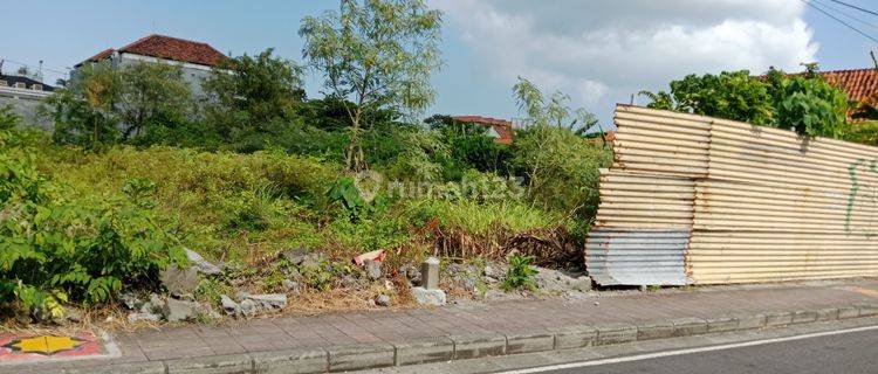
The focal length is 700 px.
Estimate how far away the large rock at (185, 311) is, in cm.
657.0
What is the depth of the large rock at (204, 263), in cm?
742.6
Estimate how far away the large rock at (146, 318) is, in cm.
648.8
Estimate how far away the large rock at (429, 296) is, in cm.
809.4
